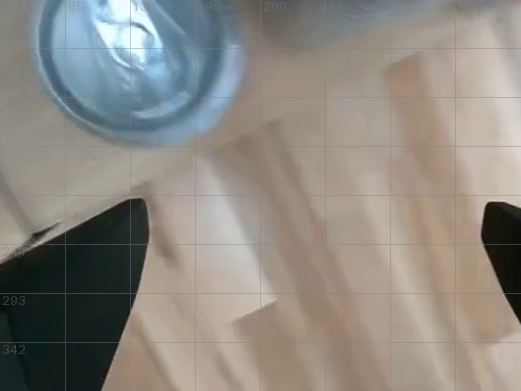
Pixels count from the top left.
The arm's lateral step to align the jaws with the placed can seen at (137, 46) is 5 cm left.
